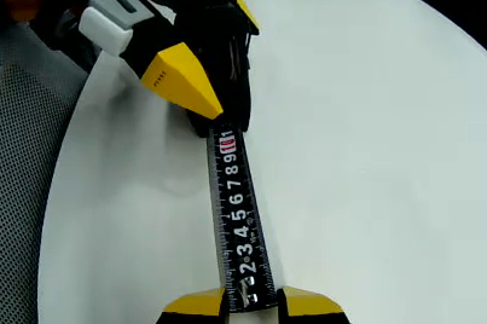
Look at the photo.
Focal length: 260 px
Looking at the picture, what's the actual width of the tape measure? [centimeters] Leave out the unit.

2.4

